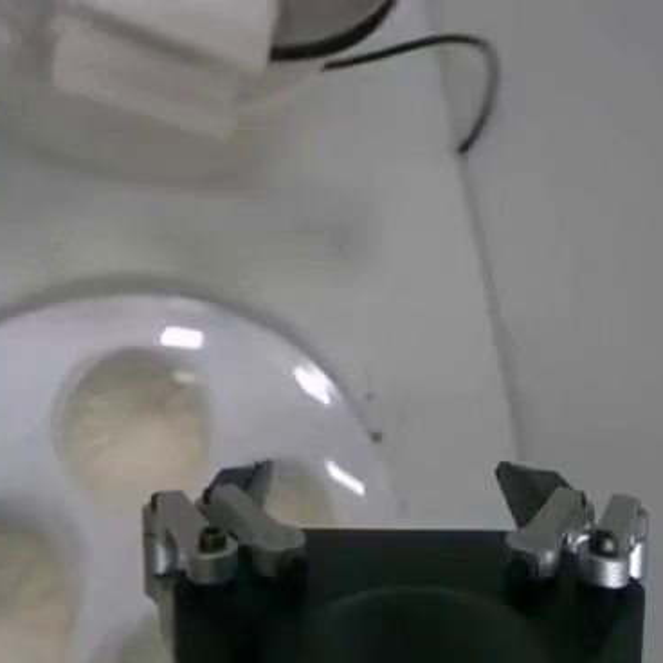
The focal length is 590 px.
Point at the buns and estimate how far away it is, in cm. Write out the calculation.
Location: (132, 424)
Opposite edges: (134, 350), (134, 503)
Apparent size = 503 − 350 = 153 px
Actual size ≈ 8.8 cm
Depth = focal length × actual size / apparent size = 590 × 8.8 / 153 = 33.9 cm
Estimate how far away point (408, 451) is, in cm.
42.6
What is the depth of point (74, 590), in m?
0.312
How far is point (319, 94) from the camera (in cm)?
45.0
